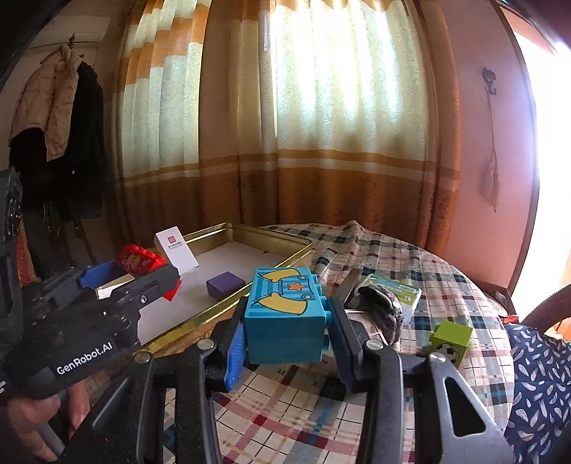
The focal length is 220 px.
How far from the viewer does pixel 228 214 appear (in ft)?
2.819

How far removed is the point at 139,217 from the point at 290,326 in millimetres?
1494

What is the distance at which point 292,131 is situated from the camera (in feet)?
2.266

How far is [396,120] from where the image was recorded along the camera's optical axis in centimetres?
60.2

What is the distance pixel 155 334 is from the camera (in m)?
0.193

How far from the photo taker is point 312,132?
0.700 meters

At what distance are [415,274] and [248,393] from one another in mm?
295

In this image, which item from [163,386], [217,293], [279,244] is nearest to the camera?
[163,386]

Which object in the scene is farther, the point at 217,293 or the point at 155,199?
the point at 155,199

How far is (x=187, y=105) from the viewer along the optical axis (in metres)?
0.788

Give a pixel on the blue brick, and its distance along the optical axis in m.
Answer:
(285, 317), 0.097 m

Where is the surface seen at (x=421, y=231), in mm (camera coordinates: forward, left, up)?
(601, -423, 44)

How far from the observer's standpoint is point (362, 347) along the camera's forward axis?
0.077m

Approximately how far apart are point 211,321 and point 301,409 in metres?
0.106

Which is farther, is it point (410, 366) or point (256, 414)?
point (256, 414)

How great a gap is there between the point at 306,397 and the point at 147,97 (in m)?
1.493

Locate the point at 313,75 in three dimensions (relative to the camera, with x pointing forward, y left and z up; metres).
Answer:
(0.592, -0.091, 0.595)

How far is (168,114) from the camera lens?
0.856 meters
